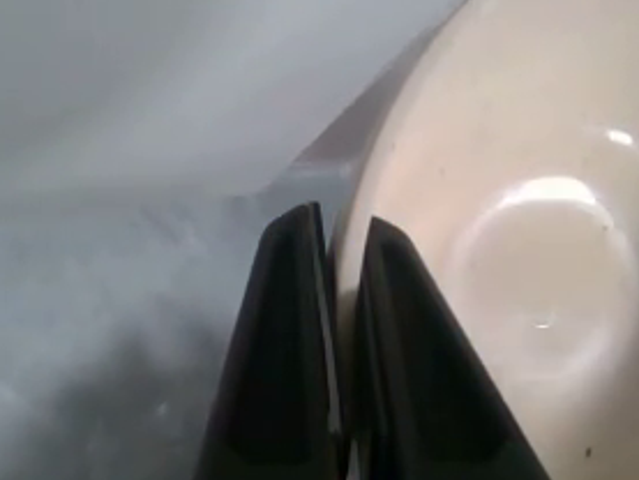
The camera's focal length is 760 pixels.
(1) Depth reading at the point at (524, 61)?
Solution: 15.5 centimeters
(2) Depth reading at the point at (259, 77)?
Solution: 39.6 centimeters
(3) Depth reading at the point at (208, 227)?
Solution: 77.6 centimeters
(4) Depth reading at the point at (499, 261)?
Solution: 18.2 centimeters
(5) Depth reading at the point at (289, 102)?
Solution: 45.2 centimeters
(6) Depth reading at the point at (319, 91)?
Solution: 43.9 centimeters
